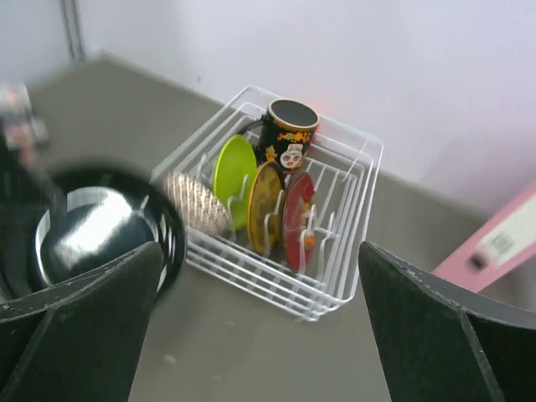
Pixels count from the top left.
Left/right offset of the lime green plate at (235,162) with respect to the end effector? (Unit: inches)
Left: 2 in
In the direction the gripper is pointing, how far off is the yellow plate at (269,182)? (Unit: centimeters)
29 cm
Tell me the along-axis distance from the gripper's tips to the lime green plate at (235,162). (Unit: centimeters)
30 cm
